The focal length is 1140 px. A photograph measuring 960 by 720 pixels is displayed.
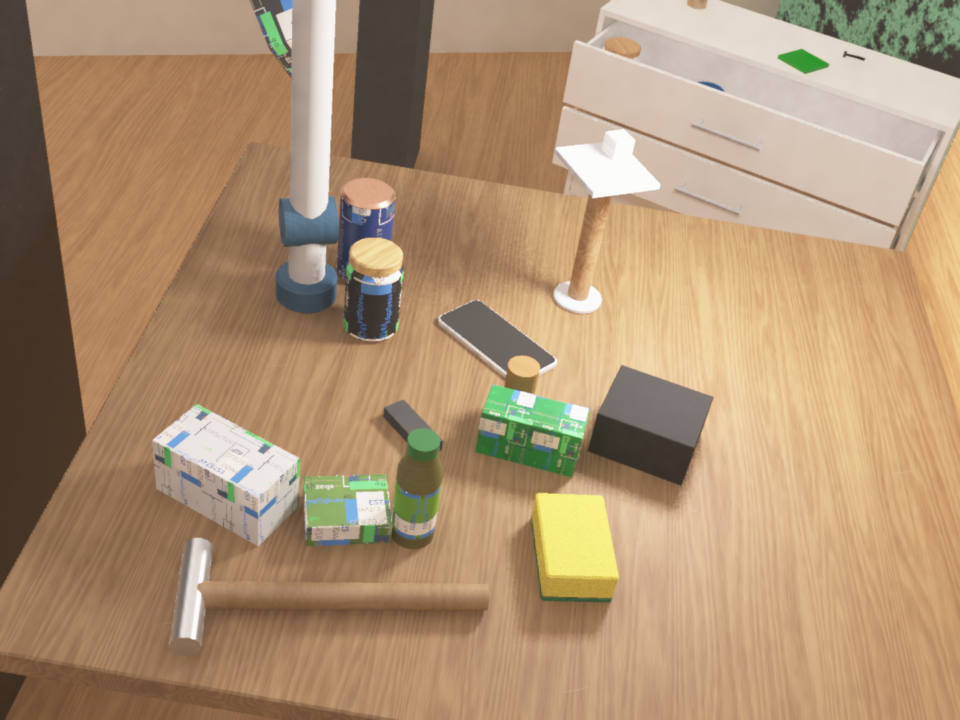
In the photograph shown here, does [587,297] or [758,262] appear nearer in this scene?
[587,297]

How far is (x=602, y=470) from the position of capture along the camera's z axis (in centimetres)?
122.5

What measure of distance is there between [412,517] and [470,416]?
0.690ft

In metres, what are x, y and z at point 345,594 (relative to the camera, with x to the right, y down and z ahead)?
(-0.122, 0.212, 1.030)

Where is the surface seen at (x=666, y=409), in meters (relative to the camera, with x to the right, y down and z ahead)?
(0.201, 0.053, 1.224)

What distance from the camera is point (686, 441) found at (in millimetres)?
1190

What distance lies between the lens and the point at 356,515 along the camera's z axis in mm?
1097

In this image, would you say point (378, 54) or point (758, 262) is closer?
point (758, 262)

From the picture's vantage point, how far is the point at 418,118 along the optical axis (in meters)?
3.337

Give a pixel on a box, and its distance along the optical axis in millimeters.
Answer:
(531, 430), 1182 millimeters

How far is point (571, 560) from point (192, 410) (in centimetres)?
39.8

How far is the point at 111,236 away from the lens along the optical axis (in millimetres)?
3011

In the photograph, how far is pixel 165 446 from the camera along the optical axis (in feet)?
3.540

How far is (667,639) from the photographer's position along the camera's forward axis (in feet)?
3.494

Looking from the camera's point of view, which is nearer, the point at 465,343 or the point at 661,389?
the point at 661,389

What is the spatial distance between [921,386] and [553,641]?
639mm

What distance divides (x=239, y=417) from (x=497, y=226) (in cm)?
50.6

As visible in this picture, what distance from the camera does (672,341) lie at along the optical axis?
4.634 ft
